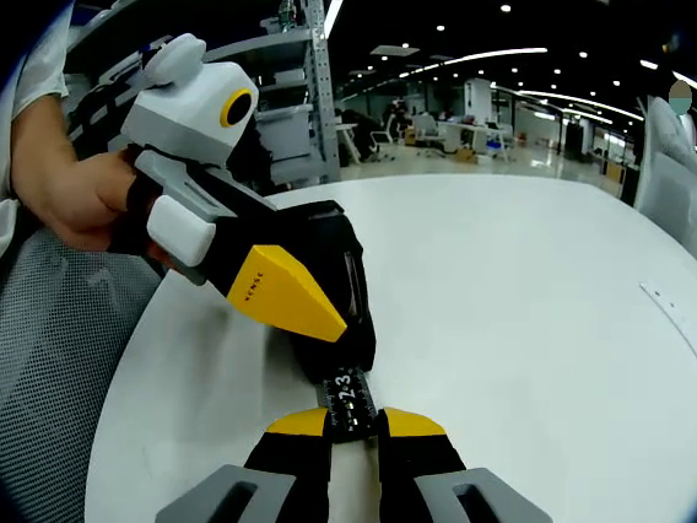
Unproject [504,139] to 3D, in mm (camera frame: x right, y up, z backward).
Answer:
(3011, 2454, -4010)

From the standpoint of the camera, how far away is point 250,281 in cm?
9.5

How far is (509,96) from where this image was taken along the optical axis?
4064 millimetres

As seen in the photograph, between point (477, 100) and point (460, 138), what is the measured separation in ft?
5.087

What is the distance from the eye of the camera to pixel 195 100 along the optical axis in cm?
9.0

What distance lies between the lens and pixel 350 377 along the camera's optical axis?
0.422 ft

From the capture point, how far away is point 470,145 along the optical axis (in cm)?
397.6

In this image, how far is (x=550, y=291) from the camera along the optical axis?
0.177m

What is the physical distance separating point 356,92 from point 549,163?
13.773 feet

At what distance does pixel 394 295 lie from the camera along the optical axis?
0.199 metres

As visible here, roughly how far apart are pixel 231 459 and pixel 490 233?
313 mm

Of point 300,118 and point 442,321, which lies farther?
point 300,118

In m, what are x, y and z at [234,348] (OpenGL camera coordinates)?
(-0.083, -0.062, -0.169)

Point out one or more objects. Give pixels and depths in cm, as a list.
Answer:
- case (330,275): 12.7 cm

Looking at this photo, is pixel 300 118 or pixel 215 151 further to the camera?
pixel 300 118

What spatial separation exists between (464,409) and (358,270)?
9.6cm

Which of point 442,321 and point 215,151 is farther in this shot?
point 442,321

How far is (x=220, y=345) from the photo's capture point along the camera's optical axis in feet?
0.562
